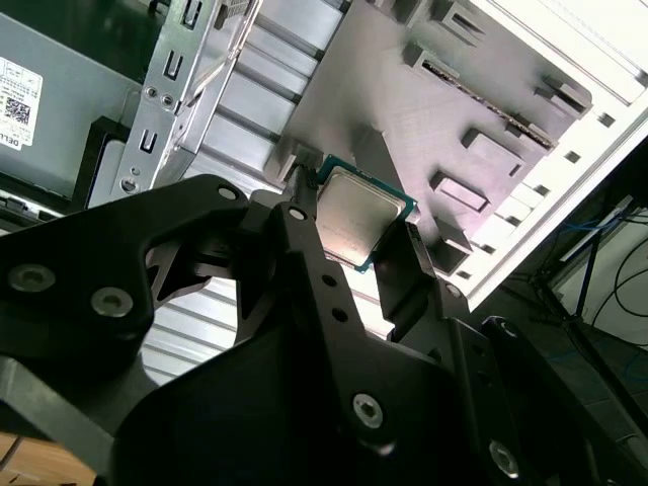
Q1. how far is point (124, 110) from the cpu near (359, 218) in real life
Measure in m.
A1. 0.127 meters

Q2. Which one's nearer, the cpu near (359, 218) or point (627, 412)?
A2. the cpu near (359, 218)

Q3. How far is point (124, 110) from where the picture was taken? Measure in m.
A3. 0.189 meters

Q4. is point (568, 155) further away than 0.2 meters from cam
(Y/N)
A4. Y

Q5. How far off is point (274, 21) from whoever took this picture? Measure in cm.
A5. 30.8 centimeters

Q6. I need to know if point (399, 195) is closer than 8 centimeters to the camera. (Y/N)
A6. N

